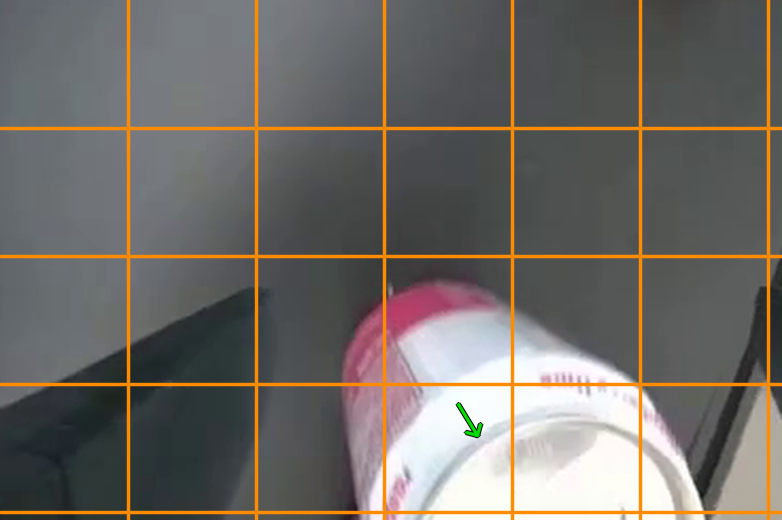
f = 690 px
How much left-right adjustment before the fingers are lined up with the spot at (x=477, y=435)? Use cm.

left by 0.5 centimetres

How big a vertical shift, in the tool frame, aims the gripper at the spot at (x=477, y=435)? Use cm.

down by 2.6 centimetres

